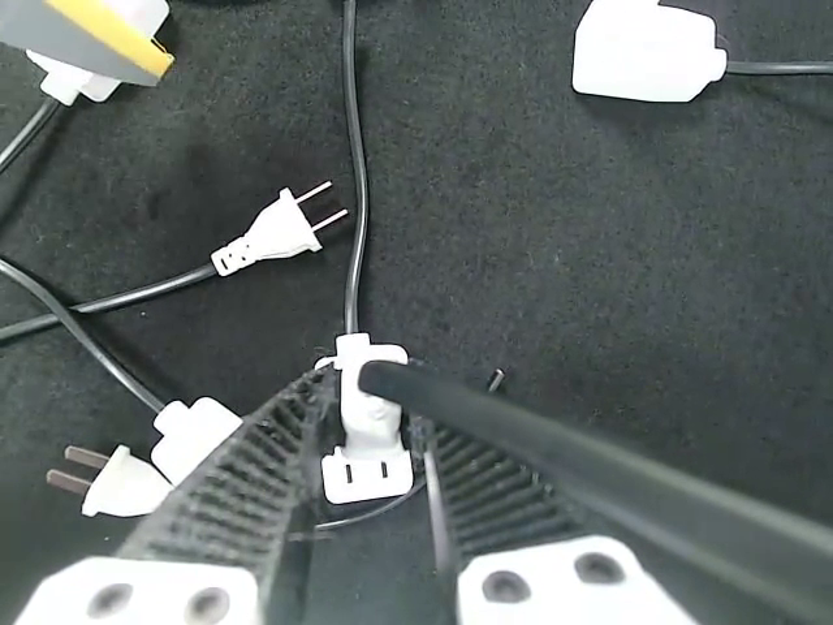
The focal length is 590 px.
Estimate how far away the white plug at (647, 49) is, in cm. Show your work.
Real span ≈ 5.6 cm
Edges: (576, 45), (725, 55)
Apparent span = √((725 − 576)² + (55 − 45)²) = 149 px
Distance = focal length × real span / apparent span = 590 × 5.6 / 149 = 22.2 cm
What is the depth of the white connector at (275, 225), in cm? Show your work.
Real span ≈ 2.0 cm
Edges: (270, 205), (284, 256)
Apparent span = √((284 − 270)² + (256 − 205)²) = 53 px
Distance = focal length × real span / apparent span = 590 × 2.0 / 53 = 22.3 cm
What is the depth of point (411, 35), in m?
0.240
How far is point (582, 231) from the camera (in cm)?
22.9
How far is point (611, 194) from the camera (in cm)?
23.2
